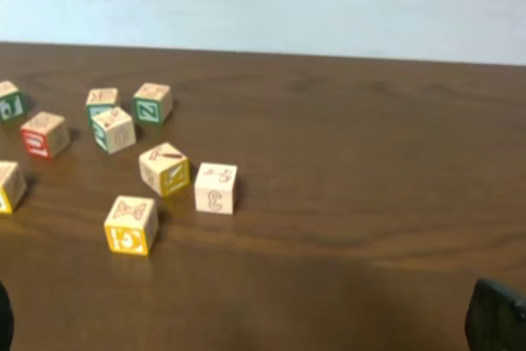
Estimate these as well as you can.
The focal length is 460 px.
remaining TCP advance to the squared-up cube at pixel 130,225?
Approx. 20.4 centimeters

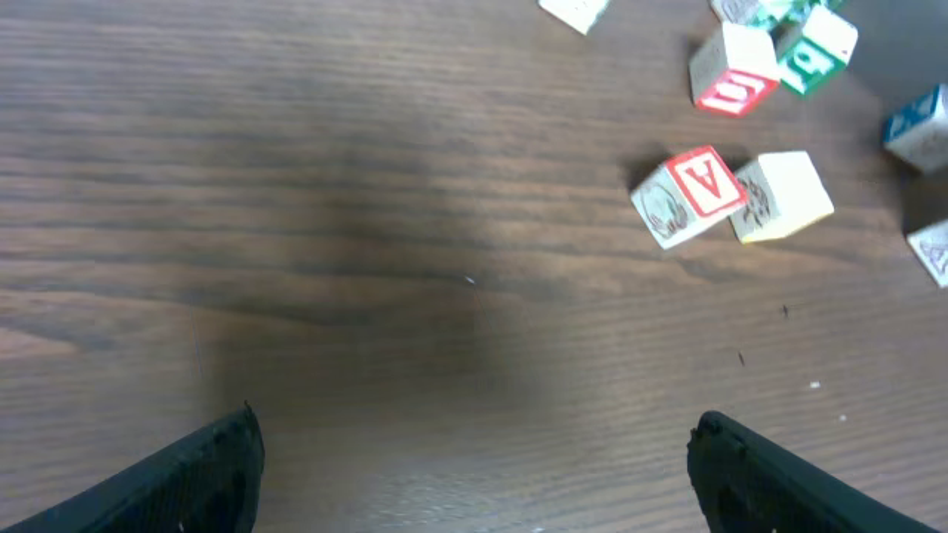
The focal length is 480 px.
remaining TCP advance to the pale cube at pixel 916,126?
Approx. 20.7 centimeters

